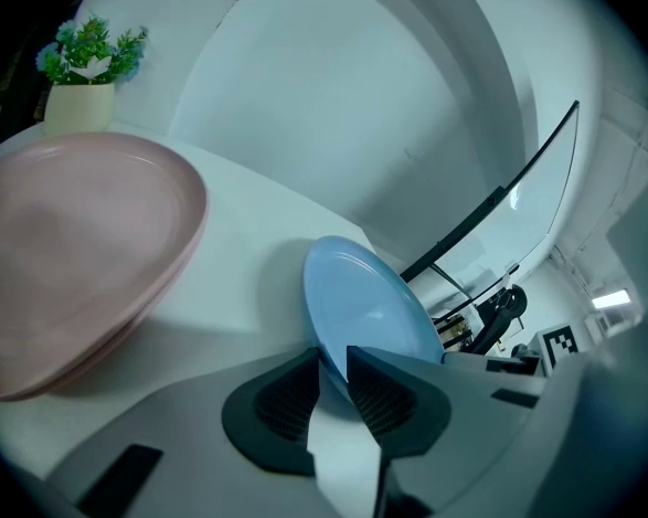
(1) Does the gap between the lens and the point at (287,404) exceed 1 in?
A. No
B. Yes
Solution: B
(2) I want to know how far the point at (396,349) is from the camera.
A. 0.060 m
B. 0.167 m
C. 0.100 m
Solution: B
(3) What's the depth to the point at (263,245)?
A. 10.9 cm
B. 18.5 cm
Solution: B
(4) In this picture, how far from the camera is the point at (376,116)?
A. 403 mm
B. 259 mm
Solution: A
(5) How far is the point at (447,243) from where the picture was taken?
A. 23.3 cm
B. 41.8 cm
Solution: B
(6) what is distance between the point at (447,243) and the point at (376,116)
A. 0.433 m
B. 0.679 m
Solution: A
